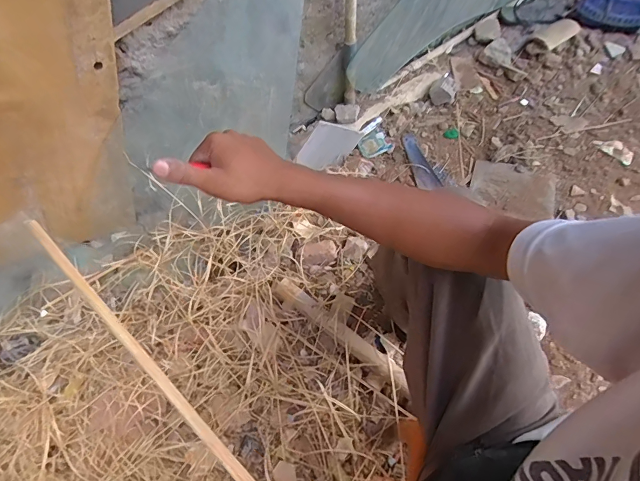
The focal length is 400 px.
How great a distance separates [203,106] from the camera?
907mm

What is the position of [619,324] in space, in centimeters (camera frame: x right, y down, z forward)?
(21.0, 5.9, 28.1)

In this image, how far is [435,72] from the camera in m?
1.297

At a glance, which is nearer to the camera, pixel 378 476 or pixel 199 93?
pixel 378 476

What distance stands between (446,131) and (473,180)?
17.3 centimetres

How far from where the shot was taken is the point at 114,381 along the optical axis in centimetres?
82.6

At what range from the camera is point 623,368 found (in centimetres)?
30.0

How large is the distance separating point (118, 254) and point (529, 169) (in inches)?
43.90

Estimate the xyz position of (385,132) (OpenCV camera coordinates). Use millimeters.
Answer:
(195, -319, 1186)

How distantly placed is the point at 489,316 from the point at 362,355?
384 millimetres

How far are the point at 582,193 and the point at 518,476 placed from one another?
96.4 centimetres

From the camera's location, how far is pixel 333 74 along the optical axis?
44.41 inches

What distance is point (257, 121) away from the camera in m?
0.960

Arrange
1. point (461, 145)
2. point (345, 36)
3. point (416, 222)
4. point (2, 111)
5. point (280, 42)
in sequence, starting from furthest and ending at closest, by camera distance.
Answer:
point (461, 145) > point (345, 36) > point (280, 42) > point (2, 111) > point (416, 222)

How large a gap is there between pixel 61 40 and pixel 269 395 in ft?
2.420

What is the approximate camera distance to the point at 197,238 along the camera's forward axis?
982 millimetres

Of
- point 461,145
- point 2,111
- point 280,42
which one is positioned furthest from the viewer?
point 461,145

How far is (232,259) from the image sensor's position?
3.184 ft

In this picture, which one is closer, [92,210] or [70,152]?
[70,152]

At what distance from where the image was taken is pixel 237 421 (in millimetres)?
808

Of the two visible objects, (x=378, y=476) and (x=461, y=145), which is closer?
(x=378, y=476)

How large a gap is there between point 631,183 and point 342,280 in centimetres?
86.1

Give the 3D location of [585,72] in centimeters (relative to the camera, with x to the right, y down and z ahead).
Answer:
(89.1, -56.4, 134.7)
